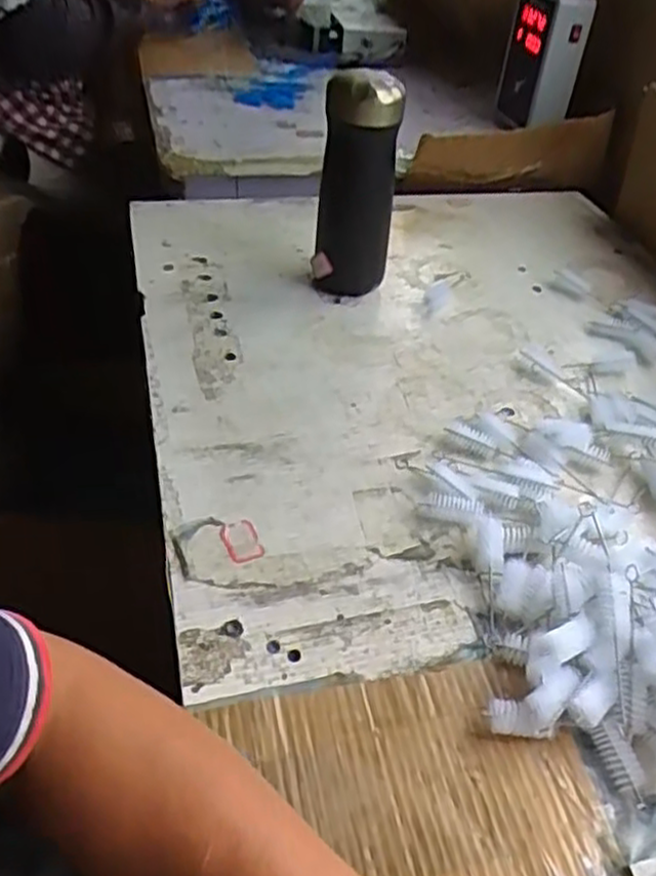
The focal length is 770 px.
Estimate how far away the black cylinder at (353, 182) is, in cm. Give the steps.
Opposite edges: (367, 68), (345, 297)
True size: about 22.2 cm
Apparent size = sqrt((367 - 345)^2 + (297 - 68)^2) = 230 px
Depth = focal length * true size / apparent size = 770 * 22.2 / 230 = 74.3 cm
